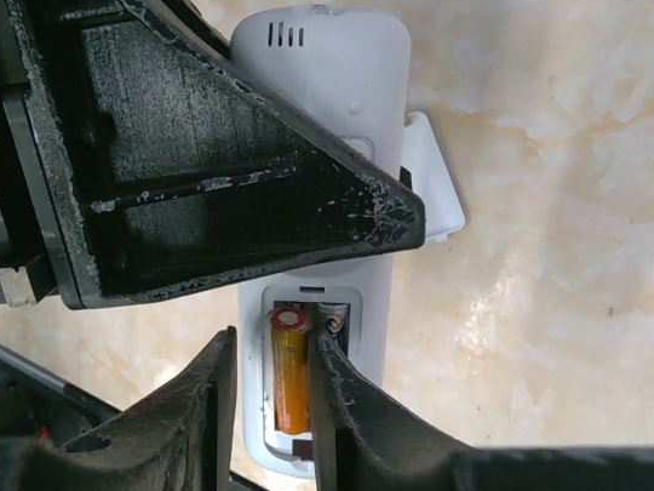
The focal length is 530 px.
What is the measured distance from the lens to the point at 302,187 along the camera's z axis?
4.89 inches

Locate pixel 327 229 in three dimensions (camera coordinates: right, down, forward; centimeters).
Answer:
(0.0, -0.4, 12.8)

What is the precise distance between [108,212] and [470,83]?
18.6 cm

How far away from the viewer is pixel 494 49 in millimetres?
239

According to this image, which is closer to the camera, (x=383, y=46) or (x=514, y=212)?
(x=383, y=46)

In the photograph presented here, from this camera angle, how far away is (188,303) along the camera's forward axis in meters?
0.351

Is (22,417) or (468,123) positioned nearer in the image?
(468,123)

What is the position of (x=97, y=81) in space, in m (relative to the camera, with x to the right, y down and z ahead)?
(-0.050, -0.035, 0.111)

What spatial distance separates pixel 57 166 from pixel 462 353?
22.1 cm

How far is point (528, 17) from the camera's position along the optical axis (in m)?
0.231

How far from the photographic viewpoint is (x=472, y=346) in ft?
0.881

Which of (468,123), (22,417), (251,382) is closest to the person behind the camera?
(251,382)

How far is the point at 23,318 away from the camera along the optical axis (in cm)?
44.8

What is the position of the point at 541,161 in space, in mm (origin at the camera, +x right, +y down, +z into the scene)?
(94, -36, 239)

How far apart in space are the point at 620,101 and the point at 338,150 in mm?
157

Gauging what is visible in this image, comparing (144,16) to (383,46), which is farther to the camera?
(383,46)

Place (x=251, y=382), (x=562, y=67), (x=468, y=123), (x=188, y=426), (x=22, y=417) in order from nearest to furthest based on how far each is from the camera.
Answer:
1. (x=188, y=426)
2. (x=251, y=382)
3. (x=562, y=67)
4. (x=468, y=123)
5. (x=22, y=417)

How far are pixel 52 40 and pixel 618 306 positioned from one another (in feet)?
0.773

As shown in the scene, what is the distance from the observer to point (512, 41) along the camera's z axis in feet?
0.771

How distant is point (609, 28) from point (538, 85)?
1.25 inches

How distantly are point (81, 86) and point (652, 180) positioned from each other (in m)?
0.216

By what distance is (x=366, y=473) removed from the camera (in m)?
0.056

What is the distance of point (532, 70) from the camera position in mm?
234
